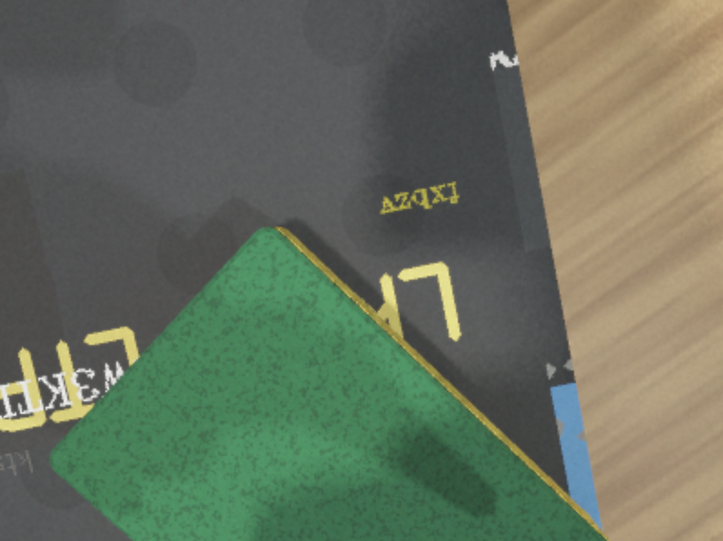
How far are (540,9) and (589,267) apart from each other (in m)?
0.060

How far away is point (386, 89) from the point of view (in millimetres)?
189

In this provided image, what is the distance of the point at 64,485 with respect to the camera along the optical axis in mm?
194

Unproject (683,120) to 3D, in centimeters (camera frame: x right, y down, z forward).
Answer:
(7.4, -3.4, 19.0)

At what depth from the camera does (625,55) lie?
18.9cm

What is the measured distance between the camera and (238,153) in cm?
19.0

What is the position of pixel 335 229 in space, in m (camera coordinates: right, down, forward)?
(-0.006, -0.009, 0.191)

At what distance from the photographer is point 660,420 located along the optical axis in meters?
0.194

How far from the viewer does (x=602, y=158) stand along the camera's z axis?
190 millimetres

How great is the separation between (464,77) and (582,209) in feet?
0.134

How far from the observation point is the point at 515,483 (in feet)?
0.544

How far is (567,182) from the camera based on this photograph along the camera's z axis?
7.51 inches

